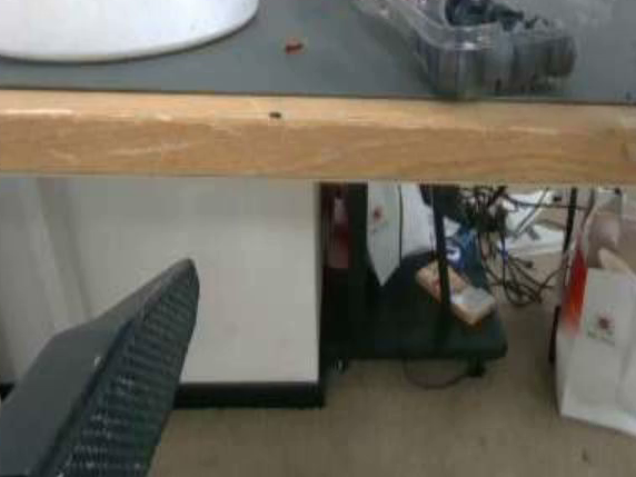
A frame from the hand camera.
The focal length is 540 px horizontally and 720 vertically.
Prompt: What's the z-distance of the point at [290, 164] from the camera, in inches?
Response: around 10.1 in

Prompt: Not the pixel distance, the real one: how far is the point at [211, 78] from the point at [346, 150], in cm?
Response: around 8.2 cm

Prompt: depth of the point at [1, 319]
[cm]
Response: around 114.8 cm

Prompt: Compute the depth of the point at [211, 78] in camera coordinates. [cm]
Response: around 28.5 cm

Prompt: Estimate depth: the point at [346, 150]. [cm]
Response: around 25.1 cm

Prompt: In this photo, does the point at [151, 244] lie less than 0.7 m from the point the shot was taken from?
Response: no

